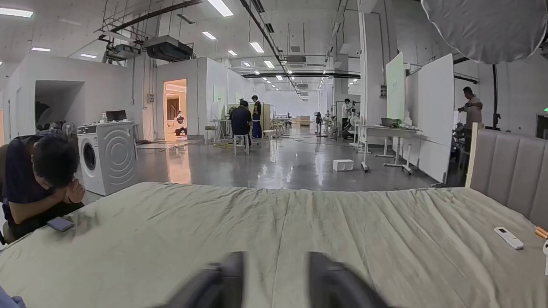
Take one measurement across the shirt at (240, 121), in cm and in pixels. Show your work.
True size ≈ 59.3 cm
Edge pixels: (240, 106), (240, 134)
Size in pixels = 134 - 106 = 28 px
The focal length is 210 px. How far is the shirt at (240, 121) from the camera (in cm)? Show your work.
Distance = focal length · true size / size in pixels = 210 · 59.3 / 28 = 444.8 cm
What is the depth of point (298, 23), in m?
6.674
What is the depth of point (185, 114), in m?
7.039
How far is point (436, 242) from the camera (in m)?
0.495
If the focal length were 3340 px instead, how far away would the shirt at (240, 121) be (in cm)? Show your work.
Distance = focal length · true size / size in pixels = 3340 · 59.3 / 28 = 7073.6 cm
